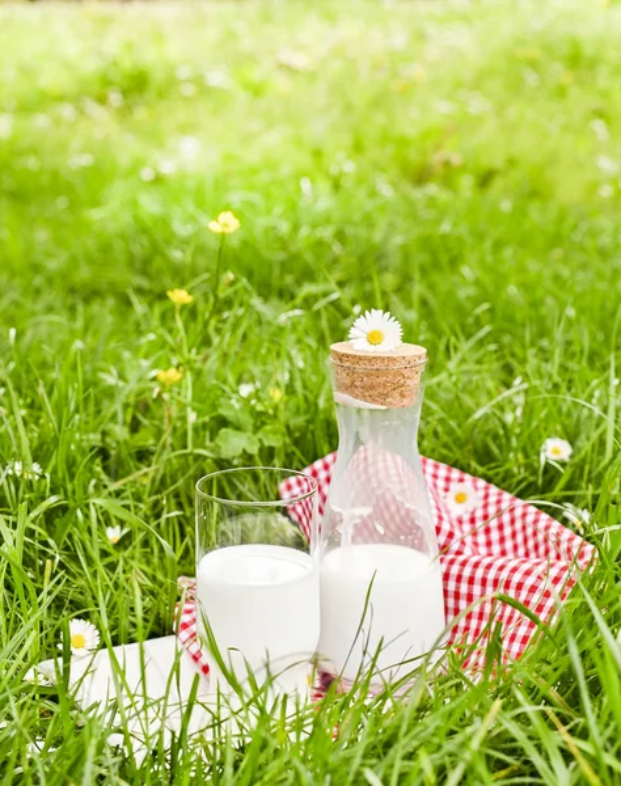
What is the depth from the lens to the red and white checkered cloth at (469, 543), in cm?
132.6
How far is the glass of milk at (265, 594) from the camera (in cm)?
120.4
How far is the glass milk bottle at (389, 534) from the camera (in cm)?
124.4
